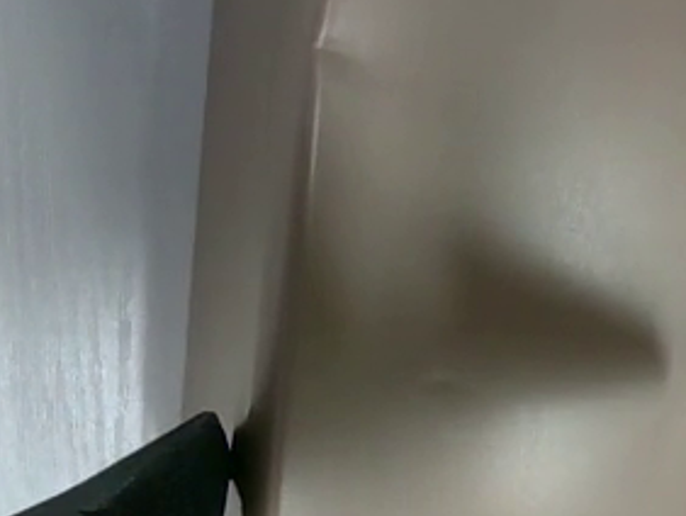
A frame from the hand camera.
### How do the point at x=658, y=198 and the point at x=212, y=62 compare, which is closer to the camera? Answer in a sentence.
That's the point at x=658, y=198.

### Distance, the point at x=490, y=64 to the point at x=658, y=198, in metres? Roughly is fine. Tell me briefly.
Best guess: 0.04m.

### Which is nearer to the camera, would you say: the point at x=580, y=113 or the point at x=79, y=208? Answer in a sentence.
That's the point at x=580, y=113.

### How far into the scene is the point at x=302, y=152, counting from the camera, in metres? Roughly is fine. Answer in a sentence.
Its depth is about 0.13m.

